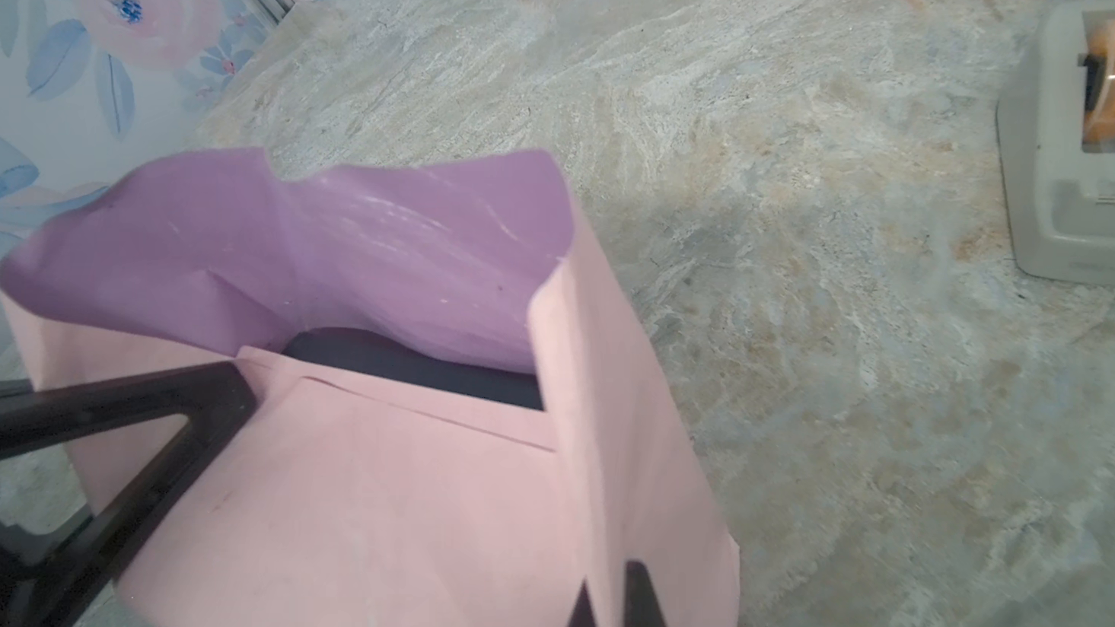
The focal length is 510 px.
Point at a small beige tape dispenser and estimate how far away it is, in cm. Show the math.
Location: (1098, 100)
Edge pixels: (1097, 1), (1097, 283)
Size in the image = 283 − 1 = 282 px
Real size ≈ 12.2 cm
Distance = focal length × real size ÷ size in the image = 510 × 12.2 ÷ 282 = 22.1 cm
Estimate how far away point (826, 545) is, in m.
0.204
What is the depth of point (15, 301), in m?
0.130
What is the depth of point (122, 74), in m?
0.565
